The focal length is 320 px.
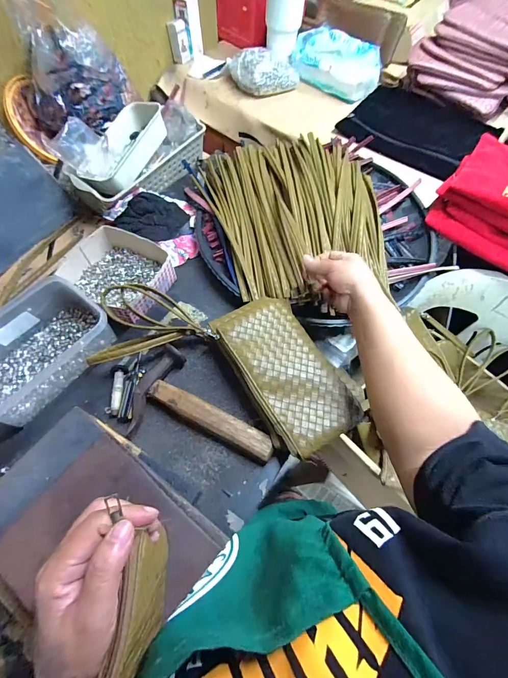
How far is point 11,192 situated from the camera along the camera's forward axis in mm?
589

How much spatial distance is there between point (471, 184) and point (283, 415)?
0.54 m

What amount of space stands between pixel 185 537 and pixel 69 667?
131 millimetres

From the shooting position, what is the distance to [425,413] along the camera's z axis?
1.020 ft

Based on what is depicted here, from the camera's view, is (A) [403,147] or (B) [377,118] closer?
(A) [403,147]

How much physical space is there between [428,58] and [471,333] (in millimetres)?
645

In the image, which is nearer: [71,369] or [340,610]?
[340,610]

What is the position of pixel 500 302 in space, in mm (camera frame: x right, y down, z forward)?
(490, -73, 646)

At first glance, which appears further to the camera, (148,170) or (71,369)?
(148,170)

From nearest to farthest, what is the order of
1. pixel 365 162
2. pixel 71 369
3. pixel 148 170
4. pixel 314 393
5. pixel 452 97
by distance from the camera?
pixel 314 393, pixel 71 369, pixel 148 170, pixel 365 162, pixel 452 97

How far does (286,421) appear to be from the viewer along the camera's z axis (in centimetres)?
39.2

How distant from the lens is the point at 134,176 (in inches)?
23.81

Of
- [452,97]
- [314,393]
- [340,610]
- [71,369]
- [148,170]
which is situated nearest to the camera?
[340,610]

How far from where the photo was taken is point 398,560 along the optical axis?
0.600 ft

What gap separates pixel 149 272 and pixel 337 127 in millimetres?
560

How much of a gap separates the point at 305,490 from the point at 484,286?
34.01 inches

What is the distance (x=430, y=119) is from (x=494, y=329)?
0.54m

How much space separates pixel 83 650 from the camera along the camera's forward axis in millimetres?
184

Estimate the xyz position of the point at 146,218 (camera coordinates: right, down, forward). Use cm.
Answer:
(-20.6, -22.9, 61.9)

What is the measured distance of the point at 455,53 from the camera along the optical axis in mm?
744

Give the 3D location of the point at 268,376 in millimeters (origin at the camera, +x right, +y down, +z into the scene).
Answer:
(19, 48, 414)

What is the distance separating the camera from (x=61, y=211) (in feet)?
2.16

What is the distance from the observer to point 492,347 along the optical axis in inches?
26.95
